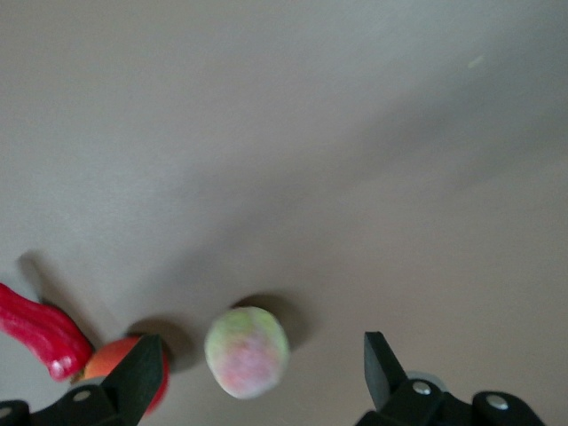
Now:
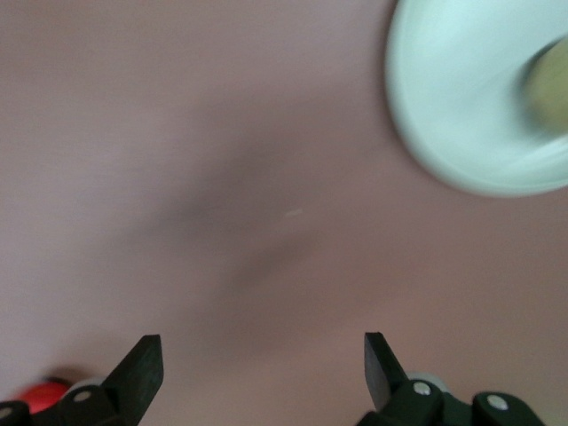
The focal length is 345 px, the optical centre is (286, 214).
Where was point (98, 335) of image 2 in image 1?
[195, 271]
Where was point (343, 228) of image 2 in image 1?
[542, 85]
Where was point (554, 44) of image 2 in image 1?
out of view
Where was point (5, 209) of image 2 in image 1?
[95, 93]
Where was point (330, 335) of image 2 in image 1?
[508, 252]
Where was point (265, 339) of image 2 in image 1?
[419, 264]
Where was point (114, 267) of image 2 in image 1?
[227, 168]
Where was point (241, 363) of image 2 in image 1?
[382, 303]
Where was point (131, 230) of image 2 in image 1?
[255, 110]
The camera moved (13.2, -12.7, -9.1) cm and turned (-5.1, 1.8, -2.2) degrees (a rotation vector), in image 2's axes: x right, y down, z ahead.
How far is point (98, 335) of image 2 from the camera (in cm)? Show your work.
Match in image 1: (195, 271)
Lens distortion: small
Corrected for the turn = (195, 271) rotated by (5.1, -1.8, 2.2) degrees = (183, 236)
Shift in y = 236 − 335 = -99 px
Pixels from centre = 236 − 214 = 22 px
Depth = (focal length × move down − pixels from centre × move ahead) ÷ shift = (345 × (-12.7) − 22 × (-9.1)) ÷ (-99) = (-4381.5 − (-200.2)) ÷ (-99) = -4181.3 ÷ (-99) = 42.2 cm
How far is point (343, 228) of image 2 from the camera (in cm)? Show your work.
Match in image 1: (542, 85)
Lens distortion: small
Corrected for the turn = (542, 85) rotated by (5.1, -1.8, 2.2) degrees = (540, 62)
Shift in x = 540 − 343 = 197 px
Pixels from centre = 540 − 286 = 254 px
Depth = (focal length × move right − pixels from centre × move ahead) ÷ shift = (345 × 13.2 − 254 × (-9.1)) ÷ 197 = (4554 − (-2311.4)) ÷ 197 = 6865.4 ÷ 197 = 34.8 cm
